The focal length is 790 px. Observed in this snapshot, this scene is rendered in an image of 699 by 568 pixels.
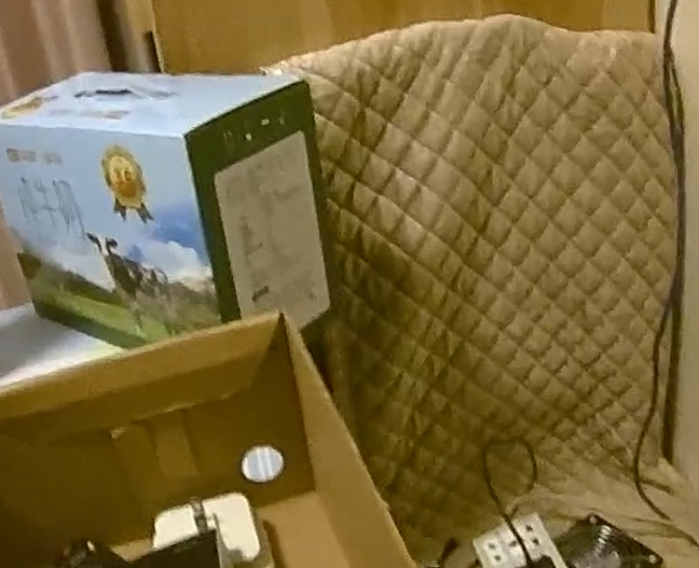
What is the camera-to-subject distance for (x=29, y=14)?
1.37 metres

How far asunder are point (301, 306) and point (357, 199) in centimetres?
15.0

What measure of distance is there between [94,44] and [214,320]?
1010 millimetres

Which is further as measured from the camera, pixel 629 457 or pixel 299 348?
pixel 629 457

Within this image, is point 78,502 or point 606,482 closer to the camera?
point 78,502

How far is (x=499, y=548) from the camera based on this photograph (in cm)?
75.5

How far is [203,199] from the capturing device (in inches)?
20.23

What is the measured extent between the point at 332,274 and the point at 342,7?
10.02 inches

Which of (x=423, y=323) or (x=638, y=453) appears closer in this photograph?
(x=423, y=323)

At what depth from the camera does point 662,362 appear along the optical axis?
2.851ft

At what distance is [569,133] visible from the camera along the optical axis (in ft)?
2.48

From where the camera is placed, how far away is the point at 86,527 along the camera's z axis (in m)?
0.44

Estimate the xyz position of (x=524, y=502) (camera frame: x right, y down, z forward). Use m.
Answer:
(0.194, 0.232, 0.844)

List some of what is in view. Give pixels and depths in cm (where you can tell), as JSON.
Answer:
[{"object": "white charger", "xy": [210, 520]}, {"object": "power strip", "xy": [522, 551], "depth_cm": 74.1}, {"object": "open cardboard box", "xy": [351, 487]}]

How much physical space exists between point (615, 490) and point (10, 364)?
0.66 m

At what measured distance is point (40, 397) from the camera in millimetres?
401

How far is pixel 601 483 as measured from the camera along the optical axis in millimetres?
874

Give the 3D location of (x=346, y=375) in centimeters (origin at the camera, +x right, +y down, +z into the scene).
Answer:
(-0.2, 8.4, 74.7)
